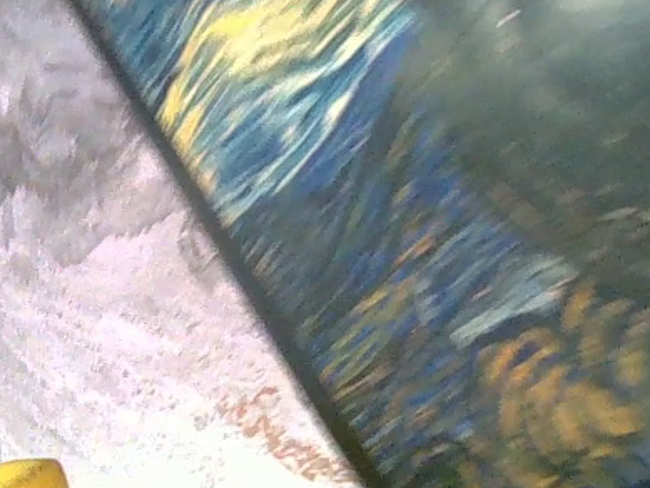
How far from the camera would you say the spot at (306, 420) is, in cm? 18.5 cm
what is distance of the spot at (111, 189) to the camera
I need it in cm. 25.3 cm
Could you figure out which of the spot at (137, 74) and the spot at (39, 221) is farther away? the spot at (39, 221)
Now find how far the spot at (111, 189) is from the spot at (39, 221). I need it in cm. 5.6 cm
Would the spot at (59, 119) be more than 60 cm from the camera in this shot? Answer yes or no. no
